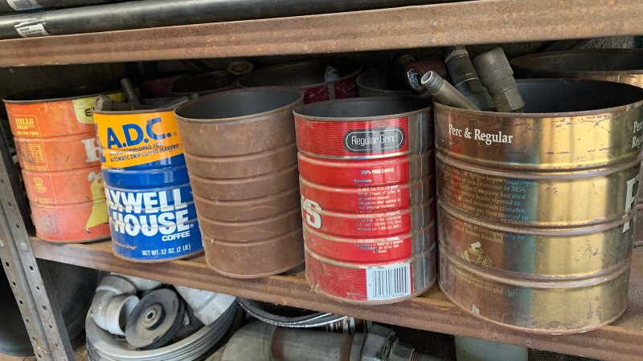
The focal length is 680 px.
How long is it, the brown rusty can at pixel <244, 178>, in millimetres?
182 millimetres.
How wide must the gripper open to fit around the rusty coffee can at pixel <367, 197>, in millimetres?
Close to 115 millimetres.
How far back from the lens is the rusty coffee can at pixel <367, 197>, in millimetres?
The camera is 581 millimetres from the rusty coffee can at pixel <367, 197>.
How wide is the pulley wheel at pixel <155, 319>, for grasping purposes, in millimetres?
95 millimetres, roughly.
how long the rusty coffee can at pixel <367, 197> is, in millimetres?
It measures roughly 180 millimetres.
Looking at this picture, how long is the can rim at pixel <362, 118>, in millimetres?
close to 120 millimetres
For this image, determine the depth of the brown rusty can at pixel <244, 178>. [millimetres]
That's 647 millimetres.
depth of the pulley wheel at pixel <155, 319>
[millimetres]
I'd estimate 953 millimetres.
